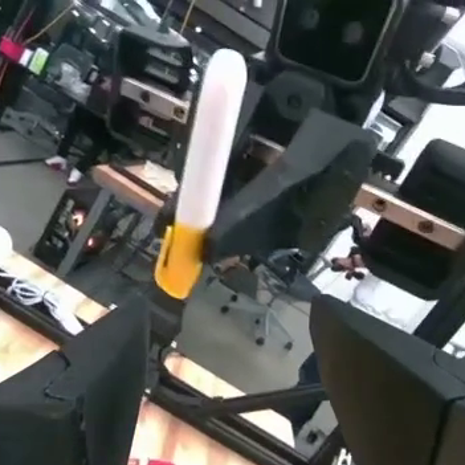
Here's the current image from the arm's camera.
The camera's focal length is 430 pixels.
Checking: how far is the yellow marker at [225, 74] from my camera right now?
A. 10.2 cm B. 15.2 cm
A.

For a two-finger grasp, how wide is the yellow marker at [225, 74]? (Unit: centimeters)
1.1 cm

